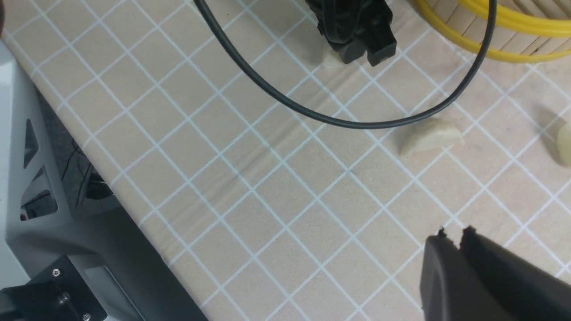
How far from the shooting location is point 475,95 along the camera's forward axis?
0.395 m

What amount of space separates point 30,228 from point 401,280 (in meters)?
0.487

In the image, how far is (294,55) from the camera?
0.414 metres

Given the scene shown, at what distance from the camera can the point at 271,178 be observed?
1.289ft

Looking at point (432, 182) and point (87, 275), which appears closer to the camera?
point (432, 182)

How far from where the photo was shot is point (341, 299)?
0.370m

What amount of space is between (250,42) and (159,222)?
20.3 centimetres

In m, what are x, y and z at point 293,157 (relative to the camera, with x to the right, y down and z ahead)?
(0.000, -0.010, 0.395)

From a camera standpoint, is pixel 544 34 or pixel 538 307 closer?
pixel 538 307

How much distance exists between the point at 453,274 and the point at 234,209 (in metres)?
0.314

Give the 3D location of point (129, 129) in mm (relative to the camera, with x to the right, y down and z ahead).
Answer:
(-166, -39, 409)

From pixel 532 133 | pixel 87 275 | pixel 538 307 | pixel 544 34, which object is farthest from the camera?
pixel 87 275

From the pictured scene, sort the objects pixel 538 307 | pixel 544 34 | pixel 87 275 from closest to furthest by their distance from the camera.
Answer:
1. pixel 538 307
2. pixel 544 34
3. pixel 87 275

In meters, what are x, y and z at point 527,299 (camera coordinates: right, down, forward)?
(0.047, 0.026, 0.081)

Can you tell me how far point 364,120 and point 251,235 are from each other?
157mm

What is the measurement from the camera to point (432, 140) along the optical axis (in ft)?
1.204

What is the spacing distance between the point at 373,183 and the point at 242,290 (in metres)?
0.159

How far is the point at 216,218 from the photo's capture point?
15.32 inches

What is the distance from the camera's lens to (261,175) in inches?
15.50

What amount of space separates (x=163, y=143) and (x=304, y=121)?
0.141 metres

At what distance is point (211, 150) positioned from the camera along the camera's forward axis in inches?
15.78

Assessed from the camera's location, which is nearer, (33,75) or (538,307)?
(538,307)

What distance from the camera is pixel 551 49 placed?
37.0 centimetres
